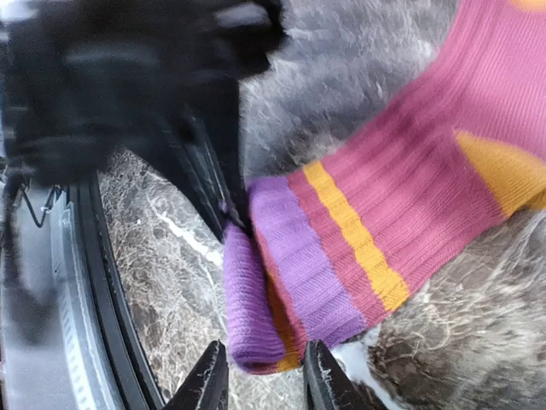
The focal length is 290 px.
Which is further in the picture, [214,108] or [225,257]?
[225,257]

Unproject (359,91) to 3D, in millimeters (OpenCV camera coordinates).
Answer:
(52, -62, 147)

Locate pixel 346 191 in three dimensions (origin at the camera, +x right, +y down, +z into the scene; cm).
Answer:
(3.6, -0.6, 12.6)

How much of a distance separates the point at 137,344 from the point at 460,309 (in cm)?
19.0

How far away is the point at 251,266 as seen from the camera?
12.3 cm

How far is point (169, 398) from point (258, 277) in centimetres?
10.3

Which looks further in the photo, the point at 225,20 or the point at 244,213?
the point at 244,213

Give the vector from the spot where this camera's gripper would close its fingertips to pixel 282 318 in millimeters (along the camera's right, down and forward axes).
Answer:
(7, -6, 20)

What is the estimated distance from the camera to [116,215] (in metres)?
0.24

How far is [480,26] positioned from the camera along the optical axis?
103 millimetres

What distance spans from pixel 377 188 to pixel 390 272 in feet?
0.12

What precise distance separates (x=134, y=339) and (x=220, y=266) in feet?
0.30

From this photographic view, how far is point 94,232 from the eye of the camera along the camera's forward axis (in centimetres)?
26.1

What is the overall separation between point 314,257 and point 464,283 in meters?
0.06

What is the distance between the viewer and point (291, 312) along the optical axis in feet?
0.37

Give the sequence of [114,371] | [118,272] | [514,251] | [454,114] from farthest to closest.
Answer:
[118,272] > [114,371] > [454,114] > [514,251]

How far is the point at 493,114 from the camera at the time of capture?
3.75 inches

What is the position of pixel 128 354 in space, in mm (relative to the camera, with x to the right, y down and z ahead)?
(-98, 107, 175)

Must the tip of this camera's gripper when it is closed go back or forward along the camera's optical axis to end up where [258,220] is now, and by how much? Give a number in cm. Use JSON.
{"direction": "forward", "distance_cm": 3.6}

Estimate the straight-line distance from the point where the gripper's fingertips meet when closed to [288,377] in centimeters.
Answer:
3.3

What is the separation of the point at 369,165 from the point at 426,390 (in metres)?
0.10

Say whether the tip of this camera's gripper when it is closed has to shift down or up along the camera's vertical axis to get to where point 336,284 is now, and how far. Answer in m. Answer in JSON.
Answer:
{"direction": "up", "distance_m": 0.021}

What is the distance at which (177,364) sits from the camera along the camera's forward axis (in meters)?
0.15

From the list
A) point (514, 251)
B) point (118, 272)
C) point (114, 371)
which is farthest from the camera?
point (118, 272)

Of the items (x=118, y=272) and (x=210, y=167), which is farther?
(x=118, y=272)

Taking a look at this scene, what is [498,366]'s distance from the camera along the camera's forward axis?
7.1 cm

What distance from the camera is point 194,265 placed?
0.17 meters
